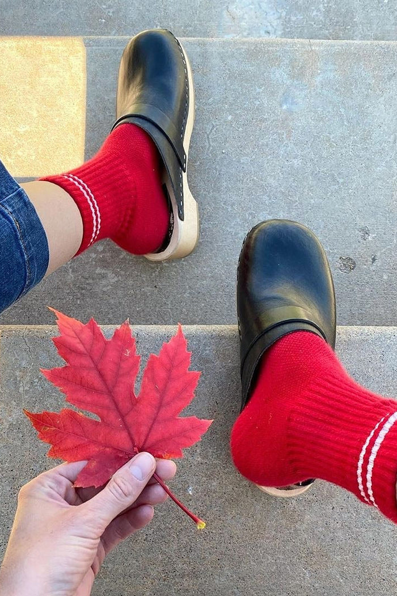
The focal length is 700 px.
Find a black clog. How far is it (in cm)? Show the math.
Location: (282, 298)
Edges: (270, 493), (284, 222)
Apparent size = sqrt((284 - 270)^2 + (493 - 222)^2) = 271 px
True size ≈ 27.3 cm
Depth = focal length * true size / apparent size = 700 * 27.3 / 271 = 70.5 cm
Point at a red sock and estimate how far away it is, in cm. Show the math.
Location: (120, 193)
Edges: (113, 131), (129, 251)
Apparent size = sqrt((129 - 113)^2 + (251 - 131)^2) = 121 px
True size ≈ 12.1 cm
Depth = focal length * true size / apparent size = 700 * 12.1 / 121 = 70.0 cm
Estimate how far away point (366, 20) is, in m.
0.893
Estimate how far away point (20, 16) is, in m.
0.885
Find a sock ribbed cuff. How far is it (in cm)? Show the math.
Location: (89, 195)
Edges: (88, 161), (101, 238)
Apparent size = sqrt((101 - 88)^2 + (238 - 161)^2) = 78 px
True size ≈ 7.3 cm
Depth = focal length * true size / apparent size = 700 * 7.3 / 78 = 65.5 cm
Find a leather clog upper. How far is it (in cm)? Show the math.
Location: (156, 97)
Edges: (144, 31), (180, 218)
Apparent size = sqrt((180 - 144)^2 + (218 - 31)^2) = 190 px
True size ≈ 20.9 cm
Depth = focal length * true size / apparent size = 700 * 20.9 / 190 = 77.0 cm
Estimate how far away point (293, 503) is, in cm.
63.4
